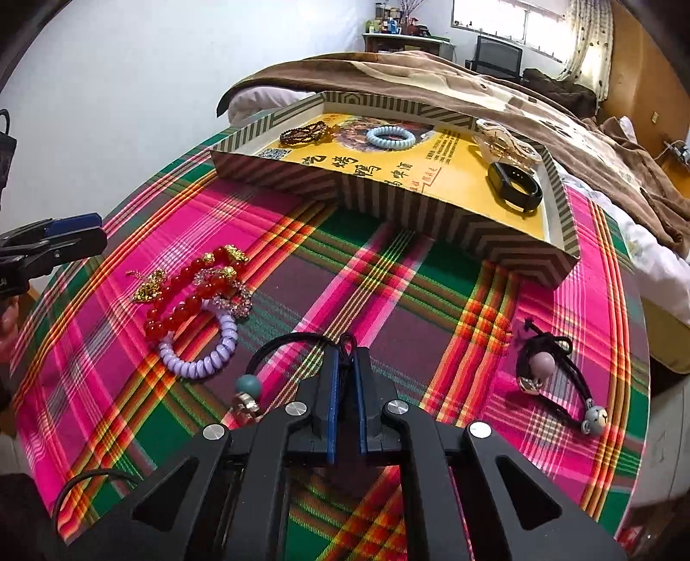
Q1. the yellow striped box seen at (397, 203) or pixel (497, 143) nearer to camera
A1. The yellow striped box seen at (397, 203)

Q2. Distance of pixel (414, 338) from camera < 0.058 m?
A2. Nope

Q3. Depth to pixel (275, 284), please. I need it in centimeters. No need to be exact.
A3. About 16 cm

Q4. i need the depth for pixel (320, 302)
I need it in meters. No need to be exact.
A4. About 0.15 m

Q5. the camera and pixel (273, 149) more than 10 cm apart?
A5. Yep

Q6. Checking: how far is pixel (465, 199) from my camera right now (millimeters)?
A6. About 199 mm

